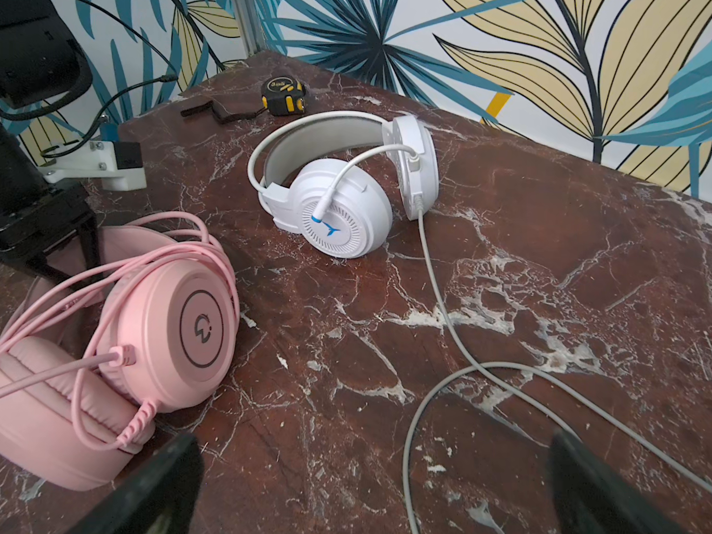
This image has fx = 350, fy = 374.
- how far left-right is the white headset at [333, 205] relative to the hand
- left: 2.9cm
- What side-to-side motion aligns the claw with the pink over-ear headset at [163, 337]?
- left: 12.6cm
- Along the gripper's forward direction, how far do the fingertips have left to the white headset at [333, 205]?
- 22.1cm
- How much does the wrist need to advance for the fingertips to be even with the pink over-ear headset at [163, 337]?
- 11.0cm
